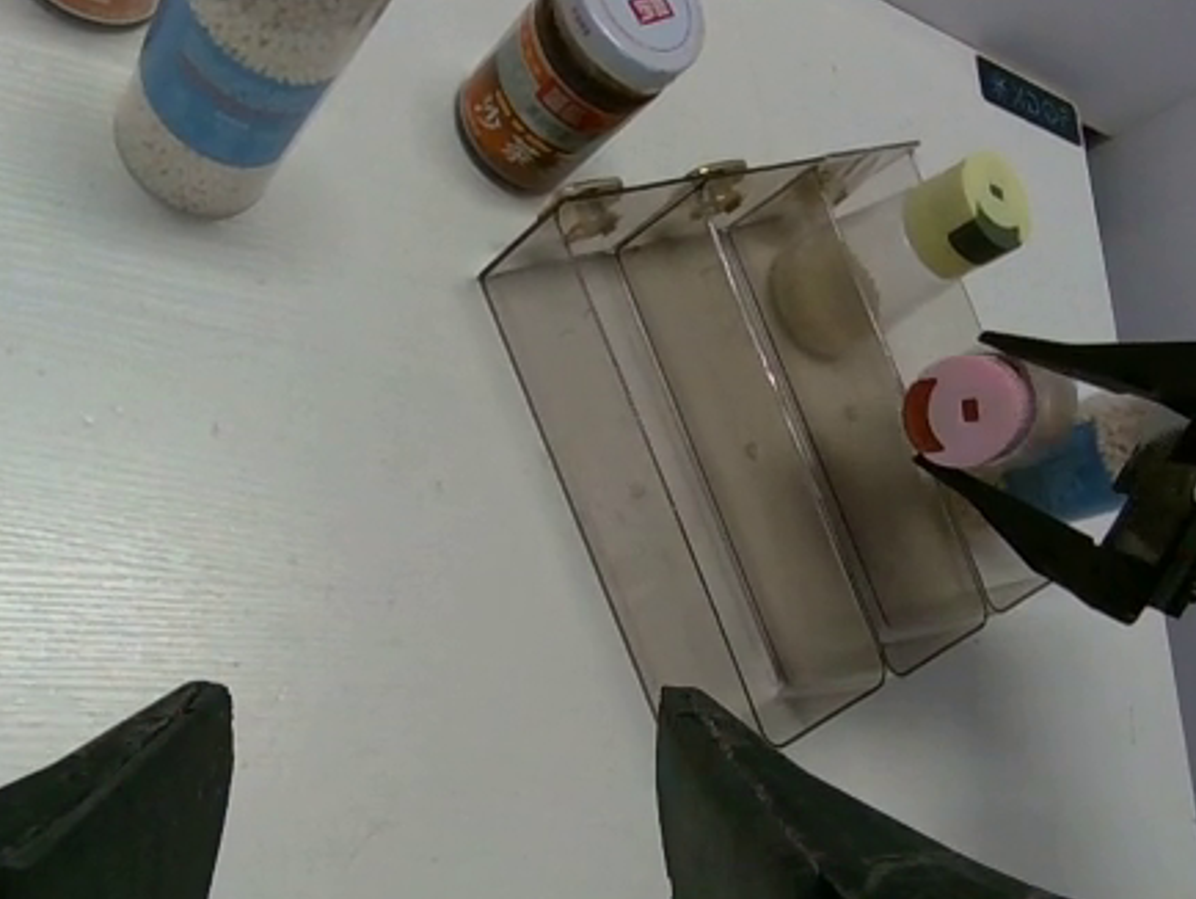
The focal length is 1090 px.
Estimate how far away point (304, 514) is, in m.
0.403
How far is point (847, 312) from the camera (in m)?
0.530
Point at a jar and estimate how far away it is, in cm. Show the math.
Pixel: (613, 31)
Endpoints: (523, 11), (629, 116)
Apparent span = sqrt((629 - 523)**2 + (116 - 11)**2) = 149 px
Real span ~ 5.7 cm
Distance from the camera = focal length * real span / apparent span = 1090 * 5.7 / 149 = 41.7 cm
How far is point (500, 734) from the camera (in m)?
0.425
